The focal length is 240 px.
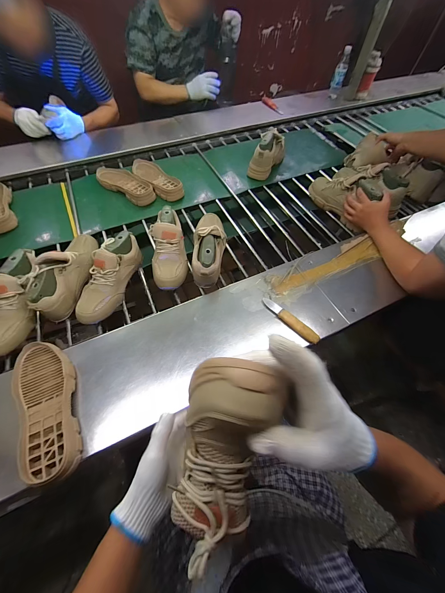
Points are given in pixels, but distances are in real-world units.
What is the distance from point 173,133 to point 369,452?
1.363 m

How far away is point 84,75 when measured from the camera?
1029mm

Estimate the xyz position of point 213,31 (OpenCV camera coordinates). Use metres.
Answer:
(-0.047, -1.407, 1.282)

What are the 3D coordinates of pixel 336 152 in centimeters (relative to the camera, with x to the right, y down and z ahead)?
(55.0, -69.7, 116.8)

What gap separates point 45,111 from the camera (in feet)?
3.309

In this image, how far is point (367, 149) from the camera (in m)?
0.937

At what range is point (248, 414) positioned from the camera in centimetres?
19.7

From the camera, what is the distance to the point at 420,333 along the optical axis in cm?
67.3

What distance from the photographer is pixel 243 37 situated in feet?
6.670

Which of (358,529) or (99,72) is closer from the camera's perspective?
(358,529)

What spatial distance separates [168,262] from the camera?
659 millimetres

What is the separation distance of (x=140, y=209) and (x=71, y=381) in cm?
62.4

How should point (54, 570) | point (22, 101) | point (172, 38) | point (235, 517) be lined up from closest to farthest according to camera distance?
point (235, 517) < point (54, 570) < point (22, 101) < point (172, 38)

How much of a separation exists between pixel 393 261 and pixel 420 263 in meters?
0.098

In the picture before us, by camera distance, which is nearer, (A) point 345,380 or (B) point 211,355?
(B) point 211,355

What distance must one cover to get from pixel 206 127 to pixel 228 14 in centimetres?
45.4

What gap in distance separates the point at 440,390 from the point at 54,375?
994 millimetres

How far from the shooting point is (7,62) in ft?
3.113

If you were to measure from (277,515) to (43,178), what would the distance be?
1.261 metres

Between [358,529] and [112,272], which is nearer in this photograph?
[112,272]

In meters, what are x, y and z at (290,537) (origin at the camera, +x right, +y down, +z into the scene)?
(0.090, 0.321, 0.321)

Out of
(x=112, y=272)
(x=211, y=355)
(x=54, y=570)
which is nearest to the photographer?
(x=211, y=355)

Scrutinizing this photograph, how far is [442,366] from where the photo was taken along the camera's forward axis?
0.644m
